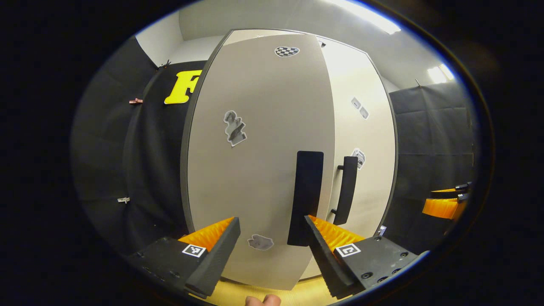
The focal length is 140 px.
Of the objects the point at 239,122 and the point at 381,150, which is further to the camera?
the point at 381,150

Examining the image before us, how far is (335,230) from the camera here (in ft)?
0.325

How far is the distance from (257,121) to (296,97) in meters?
0.071

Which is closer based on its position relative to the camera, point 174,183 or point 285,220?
point 285,220

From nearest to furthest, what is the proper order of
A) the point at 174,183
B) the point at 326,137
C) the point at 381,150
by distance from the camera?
the point at 326,137
the point at 381,150
the point at 174,183

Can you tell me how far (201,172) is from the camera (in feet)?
0.711

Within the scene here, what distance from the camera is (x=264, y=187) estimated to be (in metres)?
0.183

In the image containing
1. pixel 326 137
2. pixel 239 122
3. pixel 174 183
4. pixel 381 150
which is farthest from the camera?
pixel 174 183

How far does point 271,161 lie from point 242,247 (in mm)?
189

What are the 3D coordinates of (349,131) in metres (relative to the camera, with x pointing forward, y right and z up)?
(0.241, 0.159, 0.053)

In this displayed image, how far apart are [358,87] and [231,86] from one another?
310mm

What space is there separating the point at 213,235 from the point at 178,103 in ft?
2.954

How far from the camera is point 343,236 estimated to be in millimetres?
86

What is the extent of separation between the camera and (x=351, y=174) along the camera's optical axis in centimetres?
18.2

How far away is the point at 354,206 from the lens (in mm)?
238

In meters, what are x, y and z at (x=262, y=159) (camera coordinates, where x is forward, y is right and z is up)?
(0.186, -0.012, -0.007)

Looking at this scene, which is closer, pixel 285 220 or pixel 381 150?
pixel 285 220

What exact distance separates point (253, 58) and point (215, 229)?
0.320m

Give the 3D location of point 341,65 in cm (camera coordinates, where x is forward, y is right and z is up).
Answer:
(26.5, 19.6, 28.5)

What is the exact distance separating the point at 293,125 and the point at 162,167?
32.29 inches

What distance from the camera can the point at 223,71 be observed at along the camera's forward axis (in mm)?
224

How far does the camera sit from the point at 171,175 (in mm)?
640

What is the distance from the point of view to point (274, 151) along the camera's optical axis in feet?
0.597
